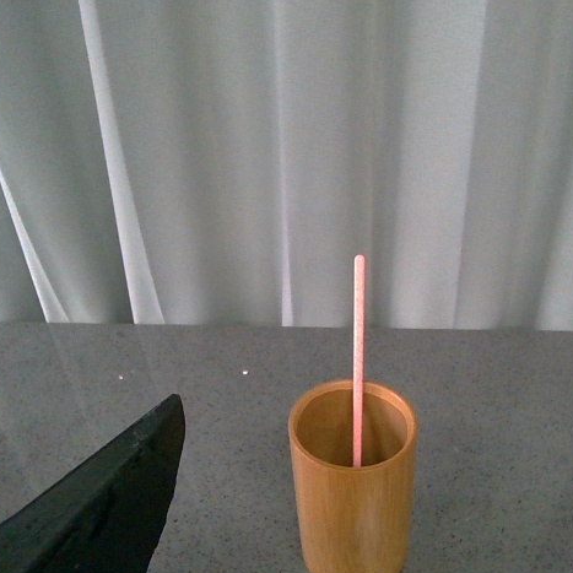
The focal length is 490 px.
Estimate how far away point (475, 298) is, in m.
0.625
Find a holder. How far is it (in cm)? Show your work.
Location: (353, 514)
Edges: (295, 483), (412, 483)
Size in pixels = 412 - 295 = 117 px
Real size ≈ 7.5 cm
Depth = focal length · real size / size in pixels = 490 · 7.5 / 117 = 31.4 cm
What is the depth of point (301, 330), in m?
0.645
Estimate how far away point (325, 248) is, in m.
0.594
